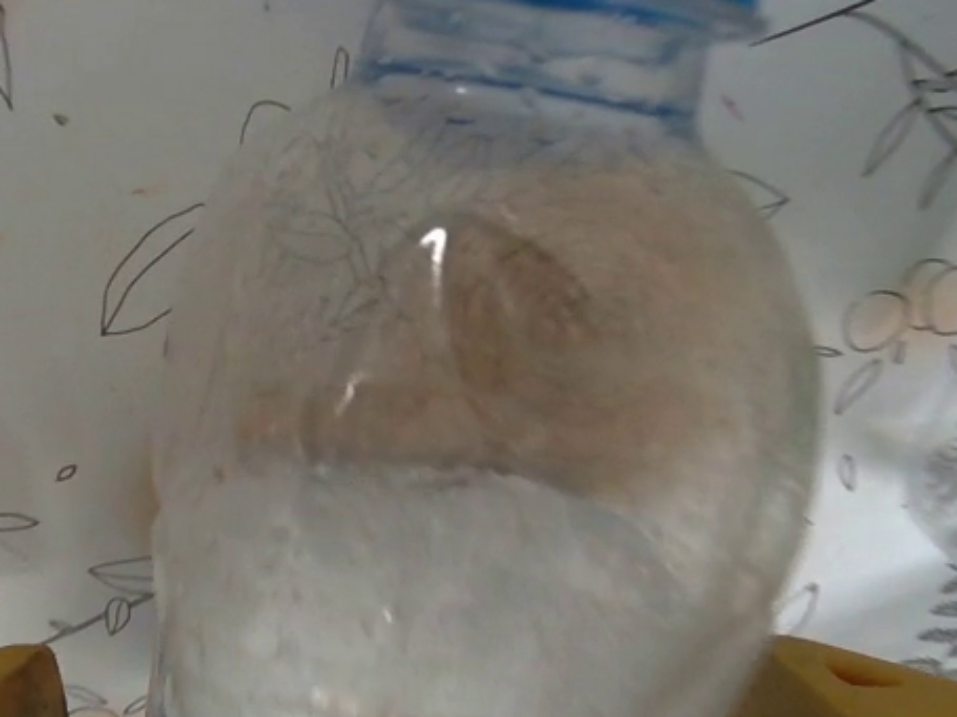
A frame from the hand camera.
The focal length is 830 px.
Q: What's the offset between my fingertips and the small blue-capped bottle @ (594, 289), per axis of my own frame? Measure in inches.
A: Right by 0.8 in, then up by 1.7 in, then forward by 0.3 in.
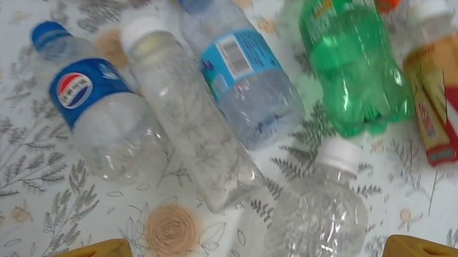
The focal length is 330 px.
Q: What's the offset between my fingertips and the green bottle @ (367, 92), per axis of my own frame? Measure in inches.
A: Right by 3.0 in, then up by 0.1 in, then forward by 5.7 in.
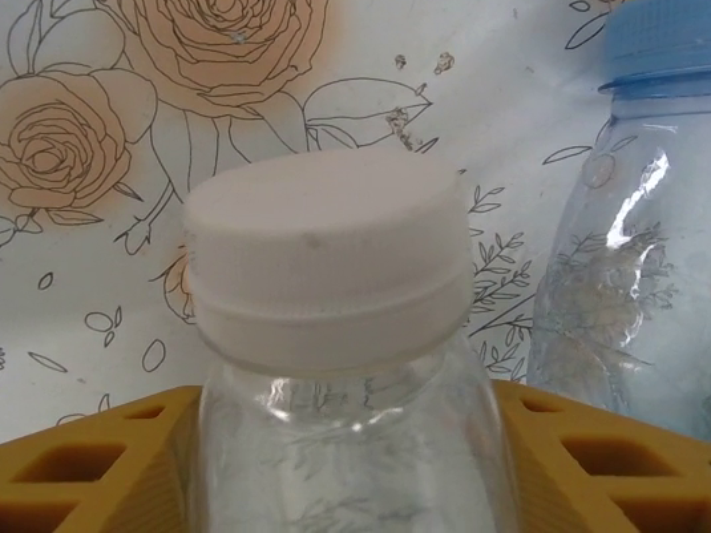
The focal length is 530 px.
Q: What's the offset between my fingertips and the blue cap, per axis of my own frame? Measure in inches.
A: Right by 2.3 in, then up by 2.5 in, then forward by 0.8 in.
